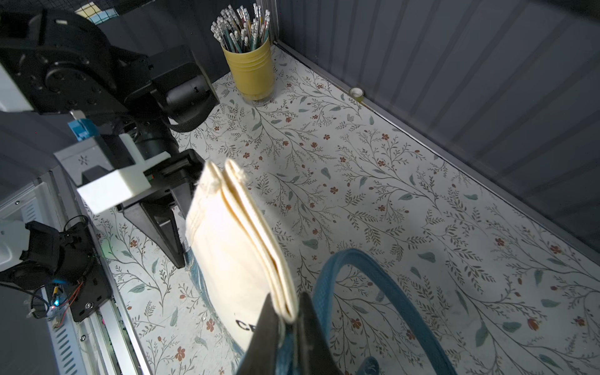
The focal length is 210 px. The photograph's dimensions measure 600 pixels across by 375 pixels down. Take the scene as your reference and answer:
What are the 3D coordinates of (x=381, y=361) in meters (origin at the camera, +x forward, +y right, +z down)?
(0.348, 0.150, 0.275)

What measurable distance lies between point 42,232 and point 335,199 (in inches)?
21.15

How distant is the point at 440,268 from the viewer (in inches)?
15.64

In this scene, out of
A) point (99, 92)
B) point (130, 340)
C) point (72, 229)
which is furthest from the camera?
point (72, 229)

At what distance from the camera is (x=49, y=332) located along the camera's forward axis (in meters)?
0.402

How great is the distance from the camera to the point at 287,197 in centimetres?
48.2

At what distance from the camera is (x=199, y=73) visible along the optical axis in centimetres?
22.8

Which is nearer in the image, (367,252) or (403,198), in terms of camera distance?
(367,252)

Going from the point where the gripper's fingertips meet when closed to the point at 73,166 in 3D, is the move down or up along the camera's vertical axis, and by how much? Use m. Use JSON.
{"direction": "up", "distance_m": 0.061}

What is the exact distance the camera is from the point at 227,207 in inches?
3.56

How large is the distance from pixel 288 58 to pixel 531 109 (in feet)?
1.919

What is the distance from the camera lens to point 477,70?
393mm

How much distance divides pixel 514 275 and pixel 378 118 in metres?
0.402

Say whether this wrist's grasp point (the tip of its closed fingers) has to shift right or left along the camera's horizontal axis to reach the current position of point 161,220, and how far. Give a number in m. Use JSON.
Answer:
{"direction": "left", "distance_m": 0.135}

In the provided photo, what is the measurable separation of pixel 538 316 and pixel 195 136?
0.786 m

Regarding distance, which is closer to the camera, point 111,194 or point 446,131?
point 111,194

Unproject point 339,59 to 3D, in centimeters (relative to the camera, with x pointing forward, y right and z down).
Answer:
(61.4, 14.4, -34.0)

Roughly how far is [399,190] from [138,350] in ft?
1.935

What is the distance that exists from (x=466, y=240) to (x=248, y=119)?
1.843 feet

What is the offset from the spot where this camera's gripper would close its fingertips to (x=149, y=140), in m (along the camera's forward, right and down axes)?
(0.125, -0.148, -0.093)

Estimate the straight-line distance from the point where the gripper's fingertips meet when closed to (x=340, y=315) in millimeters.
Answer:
343

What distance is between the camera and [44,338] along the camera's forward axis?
0.399 meters

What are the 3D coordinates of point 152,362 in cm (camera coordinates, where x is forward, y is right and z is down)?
(37.1, -24.5, 29.5)

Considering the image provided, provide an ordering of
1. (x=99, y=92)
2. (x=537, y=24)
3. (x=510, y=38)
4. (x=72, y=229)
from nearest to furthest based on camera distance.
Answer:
(x=99, y=92) < (x=537, y=24) < (x=510, y=38) < (x=72, y=229)

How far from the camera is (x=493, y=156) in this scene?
1.509 ft

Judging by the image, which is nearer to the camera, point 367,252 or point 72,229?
point 367,252

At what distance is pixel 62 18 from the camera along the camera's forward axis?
0.549 ft
